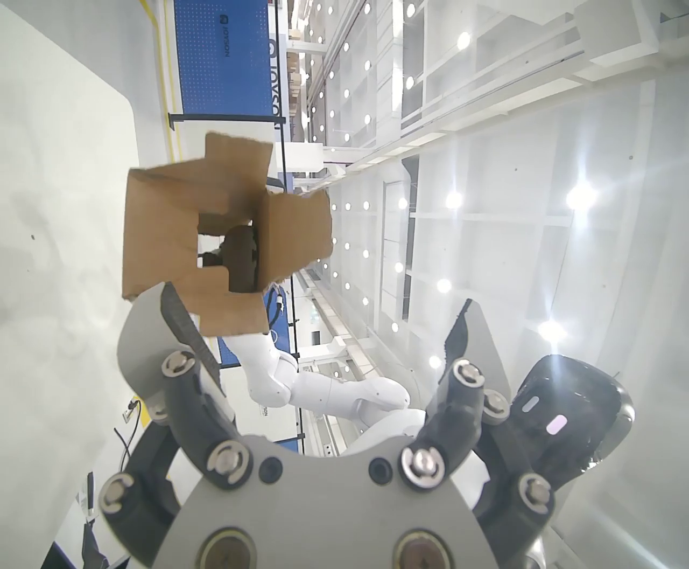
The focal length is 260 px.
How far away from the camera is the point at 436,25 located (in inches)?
168.03

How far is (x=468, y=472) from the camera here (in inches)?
14.34

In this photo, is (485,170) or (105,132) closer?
(105,132)

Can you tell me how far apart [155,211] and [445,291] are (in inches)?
217.58

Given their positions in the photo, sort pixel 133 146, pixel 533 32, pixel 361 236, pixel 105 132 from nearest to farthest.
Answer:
pixel 105 132 → pixel 133 146 → pixel 533 32 → pixel 361 236

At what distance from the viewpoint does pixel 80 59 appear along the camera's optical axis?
1135 millimetres

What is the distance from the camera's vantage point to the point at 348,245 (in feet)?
27.004

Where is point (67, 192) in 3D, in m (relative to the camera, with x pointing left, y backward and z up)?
(0.378, -0.344, 0.139)

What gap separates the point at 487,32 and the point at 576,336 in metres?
4.702

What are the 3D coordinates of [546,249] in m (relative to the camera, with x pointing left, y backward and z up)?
(-3.214, -3.662, 0.583)

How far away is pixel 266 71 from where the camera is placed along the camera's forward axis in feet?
8.422

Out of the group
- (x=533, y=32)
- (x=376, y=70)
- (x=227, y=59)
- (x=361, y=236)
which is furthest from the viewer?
(x=361, y=236)

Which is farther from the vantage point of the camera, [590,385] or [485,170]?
[485,170]

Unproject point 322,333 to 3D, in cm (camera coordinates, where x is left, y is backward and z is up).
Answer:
(20.9, -770.2, -132.8)

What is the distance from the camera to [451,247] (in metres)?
4.923

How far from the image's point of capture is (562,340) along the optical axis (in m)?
3.581

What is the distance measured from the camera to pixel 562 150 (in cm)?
336.4

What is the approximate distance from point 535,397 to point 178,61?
11.795ft

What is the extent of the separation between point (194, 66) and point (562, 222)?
16.118 feet

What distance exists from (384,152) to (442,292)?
3.325 m

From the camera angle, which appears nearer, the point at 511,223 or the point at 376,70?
the point at 511,223

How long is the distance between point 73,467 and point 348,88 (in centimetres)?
879.2

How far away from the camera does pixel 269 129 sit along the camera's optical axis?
2769mm
